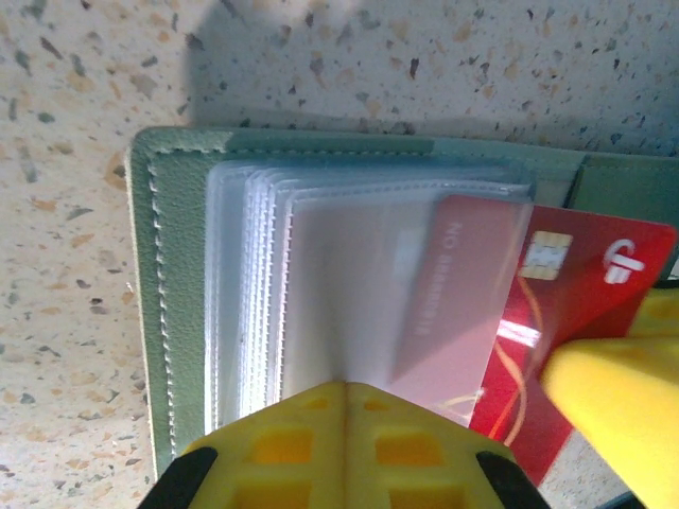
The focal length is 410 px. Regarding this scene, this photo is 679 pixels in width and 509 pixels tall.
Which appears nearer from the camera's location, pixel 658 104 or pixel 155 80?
pixel 155 80

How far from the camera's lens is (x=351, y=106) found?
0.078 meters

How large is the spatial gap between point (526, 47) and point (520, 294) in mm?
54

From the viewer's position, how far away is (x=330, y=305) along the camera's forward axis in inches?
3.13

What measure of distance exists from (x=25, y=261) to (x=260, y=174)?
0.135ft

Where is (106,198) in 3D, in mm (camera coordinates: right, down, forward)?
(-38, -9, 67)

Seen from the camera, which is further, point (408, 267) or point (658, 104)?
point (658, 104)

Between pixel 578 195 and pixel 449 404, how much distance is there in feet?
0.211

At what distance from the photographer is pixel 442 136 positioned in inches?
3.53

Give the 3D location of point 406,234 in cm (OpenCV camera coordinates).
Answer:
(1.3, -0.4, 8.1)

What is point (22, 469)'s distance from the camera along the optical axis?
0.083 m

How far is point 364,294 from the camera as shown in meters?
0.082

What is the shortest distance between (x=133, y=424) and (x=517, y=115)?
0.365ft

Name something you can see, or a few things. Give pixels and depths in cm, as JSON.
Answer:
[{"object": "red credit card", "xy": [578, 276], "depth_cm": 9.1}]

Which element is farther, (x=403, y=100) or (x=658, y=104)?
(x=658, y=104)

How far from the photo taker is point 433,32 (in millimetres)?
78

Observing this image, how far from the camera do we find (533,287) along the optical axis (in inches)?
3.68

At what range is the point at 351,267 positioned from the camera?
0.256 feet
